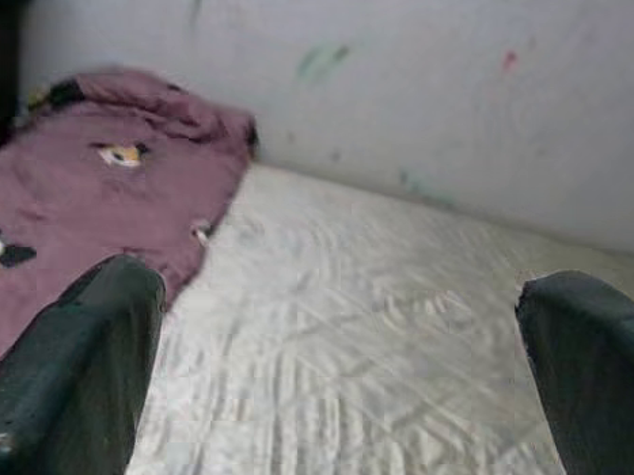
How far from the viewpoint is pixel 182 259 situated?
81.8 centimetres

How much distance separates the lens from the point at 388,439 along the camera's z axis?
0.623 meters

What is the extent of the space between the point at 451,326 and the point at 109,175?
2.134 ft

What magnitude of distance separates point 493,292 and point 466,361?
273 millimetres

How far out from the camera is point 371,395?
0.684m

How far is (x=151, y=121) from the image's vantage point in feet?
4.061

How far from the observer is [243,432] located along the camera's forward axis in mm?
573

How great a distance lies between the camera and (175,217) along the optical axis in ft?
3.014

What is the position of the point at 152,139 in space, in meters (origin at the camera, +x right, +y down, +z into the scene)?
(-0.352, -0.210, 1.188)

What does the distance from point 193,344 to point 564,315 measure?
63.7 centimetres

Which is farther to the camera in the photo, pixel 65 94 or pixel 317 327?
pixel 65 94

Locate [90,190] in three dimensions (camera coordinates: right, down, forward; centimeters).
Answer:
(-38.3, -7.8, 92.8)

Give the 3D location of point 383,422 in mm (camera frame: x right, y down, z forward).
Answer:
(78, 217, 644)

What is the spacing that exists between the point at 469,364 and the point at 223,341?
36.0 centimetres

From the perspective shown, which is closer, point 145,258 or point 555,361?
point 555,361

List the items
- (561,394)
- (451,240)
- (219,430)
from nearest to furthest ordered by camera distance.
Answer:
(561,394) → (219,430) → (451,240)

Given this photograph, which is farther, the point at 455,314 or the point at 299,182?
the point at 299,182

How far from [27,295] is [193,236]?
11.26 inches

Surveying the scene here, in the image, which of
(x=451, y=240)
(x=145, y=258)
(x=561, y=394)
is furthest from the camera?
(x=451, y=240)

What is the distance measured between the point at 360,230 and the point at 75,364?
108.8 cm

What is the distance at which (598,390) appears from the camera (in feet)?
0.256

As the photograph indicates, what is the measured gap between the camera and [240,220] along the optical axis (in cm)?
103.4

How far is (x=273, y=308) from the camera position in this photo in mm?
800
